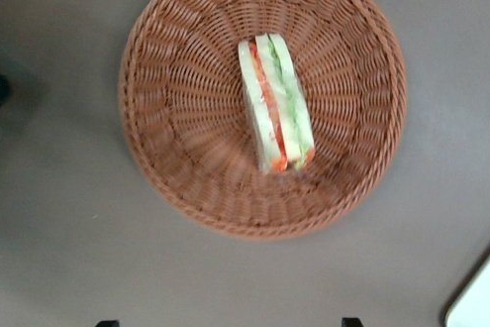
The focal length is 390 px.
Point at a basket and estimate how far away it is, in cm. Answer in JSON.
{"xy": [184, 127], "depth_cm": 43.8}
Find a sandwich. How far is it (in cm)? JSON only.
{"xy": [277, 104], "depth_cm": 34.9}
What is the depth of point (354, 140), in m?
0.44
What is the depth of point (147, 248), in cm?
48.2
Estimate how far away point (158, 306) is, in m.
0.50
